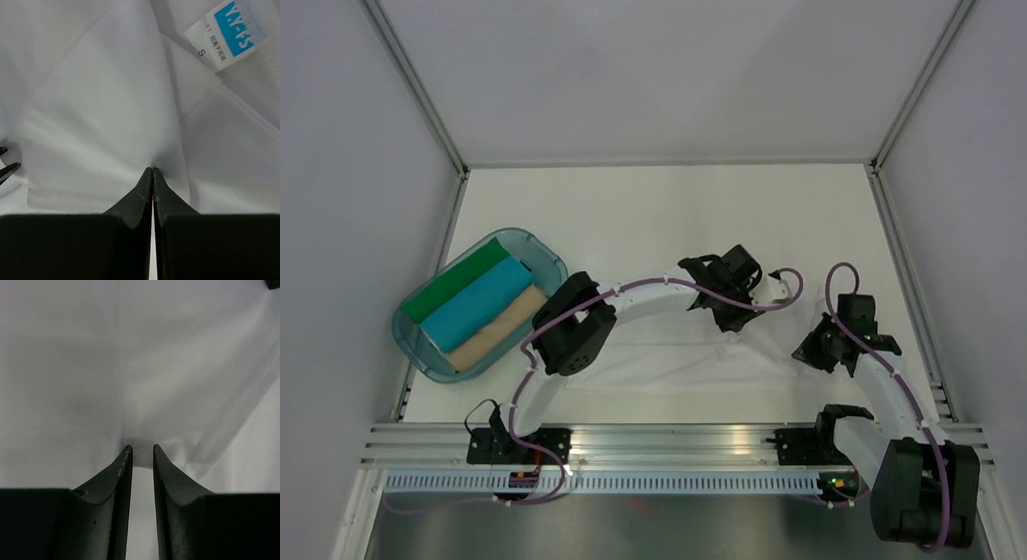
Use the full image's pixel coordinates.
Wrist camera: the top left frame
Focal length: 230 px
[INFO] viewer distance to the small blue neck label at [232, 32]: 0.10 m
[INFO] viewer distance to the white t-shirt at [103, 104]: 0.15 m
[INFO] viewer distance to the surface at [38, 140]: 0.19 m
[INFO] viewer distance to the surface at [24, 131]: 0.20 m
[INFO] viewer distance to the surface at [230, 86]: 0.11 m
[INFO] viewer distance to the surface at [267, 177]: 0.12 m
